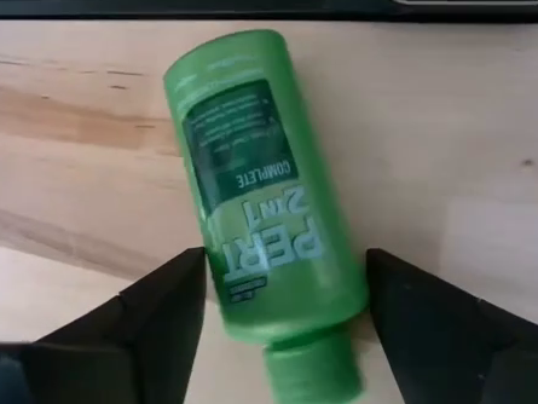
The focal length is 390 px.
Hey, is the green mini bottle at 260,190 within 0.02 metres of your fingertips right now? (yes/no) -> no
